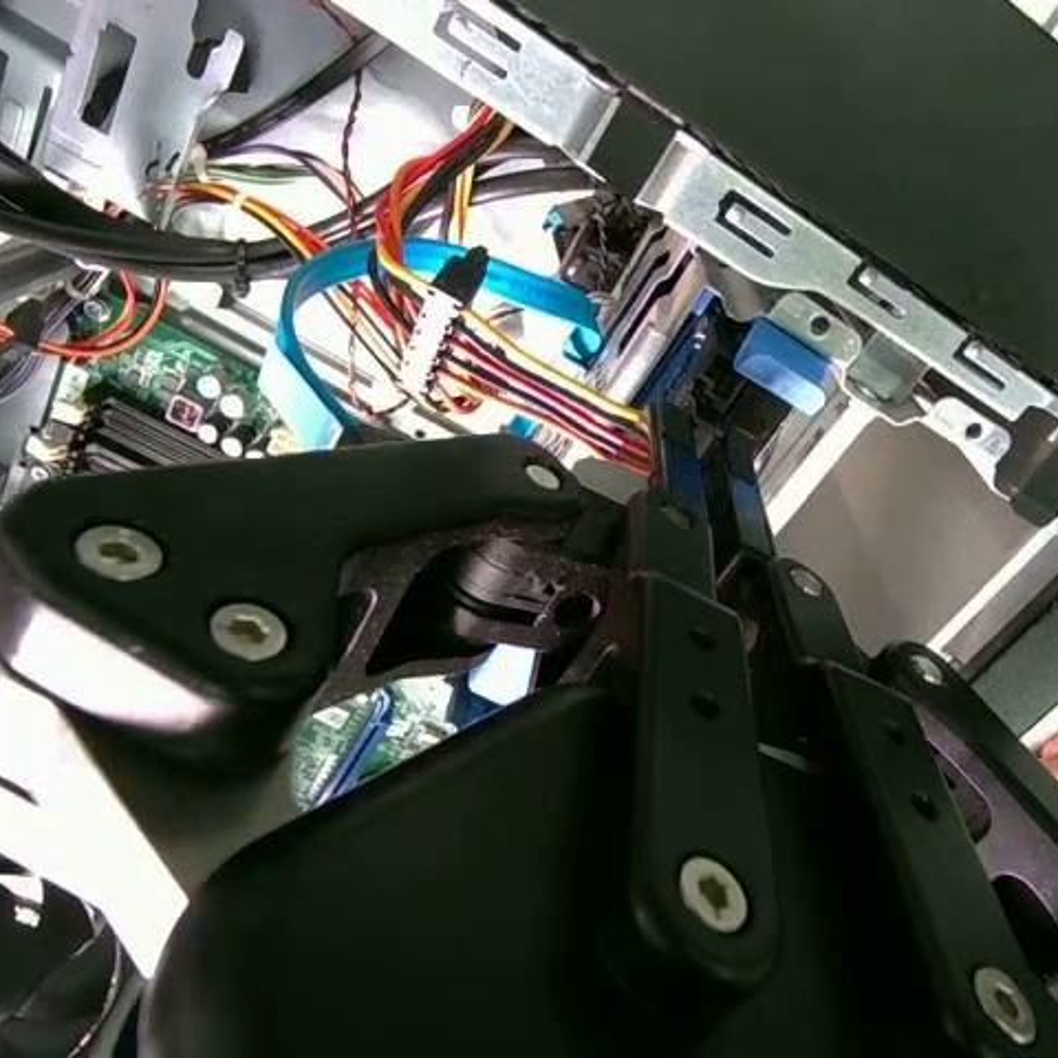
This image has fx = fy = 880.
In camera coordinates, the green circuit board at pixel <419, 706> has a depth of 0.38 meters.
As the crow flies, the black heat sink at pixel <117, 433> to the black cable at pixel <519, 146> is 0.19 meters.
